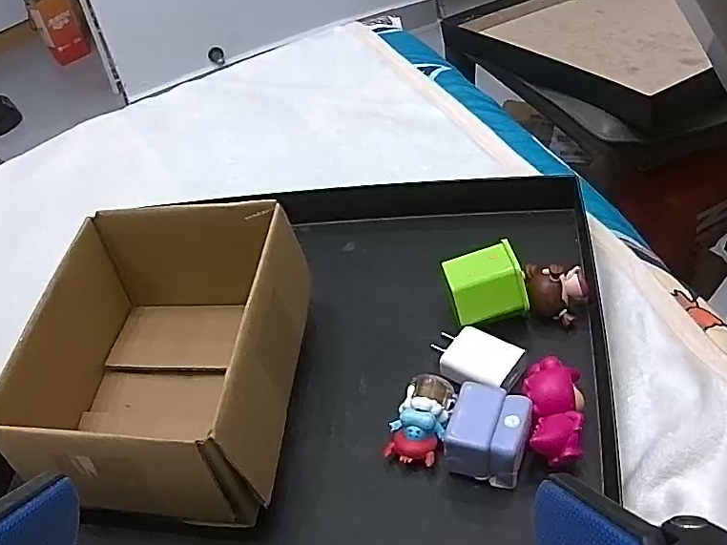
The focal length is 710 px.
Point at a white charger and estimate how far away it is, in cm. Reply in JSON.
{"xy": [481, 357], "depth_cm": 43.8}
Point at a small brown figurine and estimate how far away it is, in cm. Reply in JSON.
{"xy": [559, 288], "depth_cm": 45.1}
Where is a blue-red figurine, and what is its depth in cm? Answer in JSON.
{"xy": [416, 422], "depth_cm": 41.3}
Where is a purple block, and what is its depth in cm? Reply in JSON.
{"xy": [483, 429], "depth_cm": 37.9}
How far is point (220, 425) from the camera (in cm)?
34.8
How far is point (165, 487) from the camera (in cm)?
37.4
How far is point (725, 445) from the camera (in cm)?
36.1
